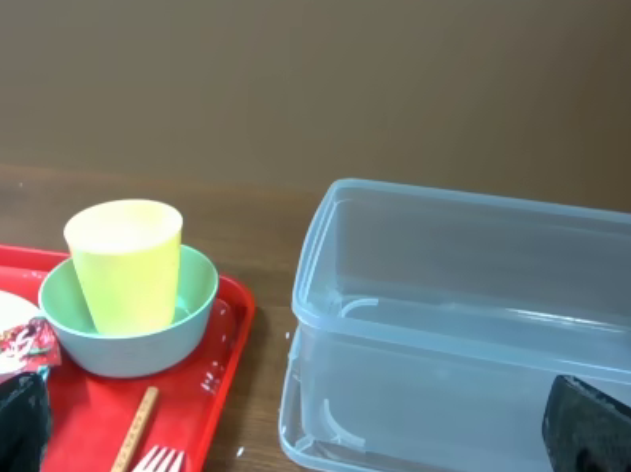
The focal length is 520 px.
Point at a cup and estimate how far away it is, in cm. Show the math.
Location: (123, 234)
Edges: (75, 267), (178, 267)
Apparent span = 178 - 75 = 103 px
True span: about 6.5 cm
Depth = focal length * true span / apparent span = 520 * 6.5 / 103 = 32.8 cm
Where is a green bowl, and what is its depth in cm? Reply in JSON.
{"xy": [113, 355], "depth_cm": 31.8}
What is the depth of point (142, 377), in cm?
34.2
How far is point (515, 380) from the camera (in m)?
0.24
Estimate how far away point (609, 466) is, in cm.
7.7
